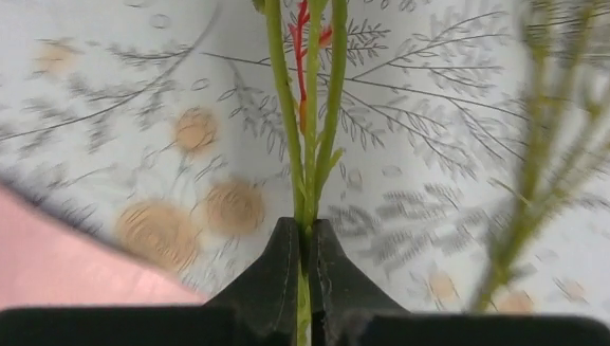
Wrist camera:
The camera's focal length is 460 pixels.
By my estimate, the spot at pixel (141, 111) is 8 in from the camera.
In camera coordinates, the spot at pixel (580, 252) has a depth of 8 in.
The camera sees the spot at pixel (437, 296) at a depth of 9 in.
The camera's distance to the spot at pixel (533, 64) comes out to 8 in.
